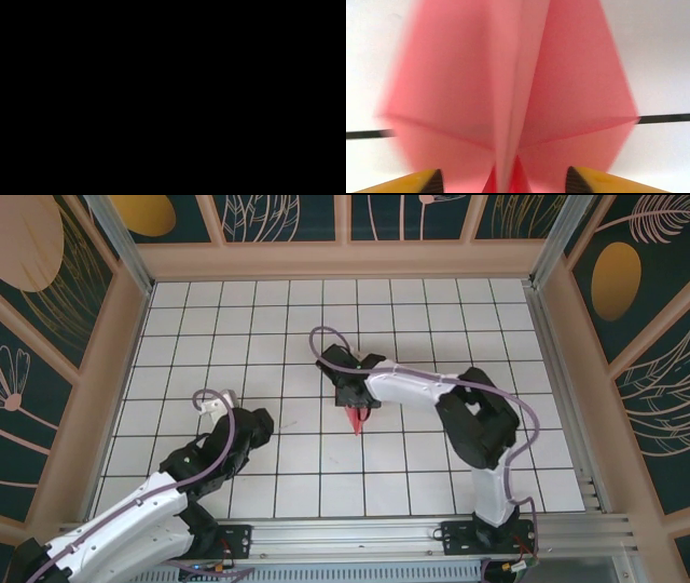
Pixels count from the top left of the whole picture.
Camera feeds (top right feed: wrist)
Q1. What lateral correction lines the TCP up with the folded salmon-pink paper dart seen at (511, 66) in cm?
A1. 0.4 centimetres right

Q2. Based on the wrist camera, what up or down move of the end effector aligns it with the folded salmon-pink paper dart seen at (511, 66) in cm?
A2. 3.1 centimetres up

Q3. depth from camera for the folded salmon-pink paper dart seen at (511, 66)
In cm, please.
A3. 12.0 centimetres

